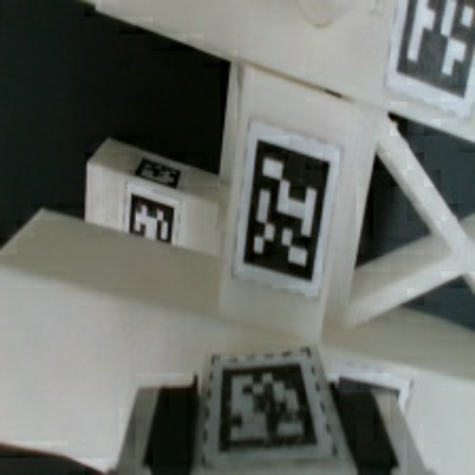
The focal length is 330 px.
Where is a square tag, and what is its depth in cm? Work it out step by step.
Location: (289, 181)
Edges: (239, 203), (330, 215)
Apparent size = √((330 − 239)² + (215 − 203)²) = 92 px
Real size ≈ 2.5 cm
Depth = focal length × real size / apparent size = 330 × 2.5 / 92 = 9.0 cm
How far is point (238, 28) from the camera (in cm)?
8.0
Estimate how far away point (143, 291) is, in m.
0.092
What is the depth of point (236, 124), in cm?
18.1
